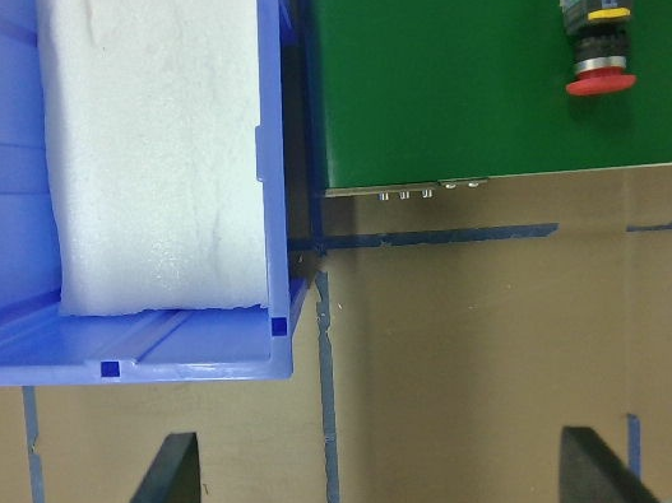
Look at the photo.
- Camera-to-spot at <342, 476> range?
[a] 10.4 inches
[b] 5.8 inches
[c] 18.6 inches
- [c]
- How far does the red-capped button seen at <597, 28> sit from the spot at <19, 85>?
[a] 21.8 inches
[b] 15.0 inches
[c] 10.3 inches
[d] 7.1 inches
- [b]
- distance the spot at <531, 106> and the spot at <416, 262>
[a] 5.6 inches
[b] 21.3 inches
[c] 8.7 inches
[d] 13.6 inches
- [a]
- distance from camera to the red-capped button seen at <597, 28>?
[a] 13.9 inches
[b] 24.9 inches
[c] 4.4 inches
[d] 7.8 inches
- [a]
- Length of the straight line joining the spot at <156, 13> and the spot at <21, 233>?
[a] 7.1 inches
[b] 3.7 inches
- [a]
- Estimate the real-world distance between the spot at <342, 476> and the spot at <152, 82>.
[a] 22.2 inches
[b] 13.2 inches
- [b]
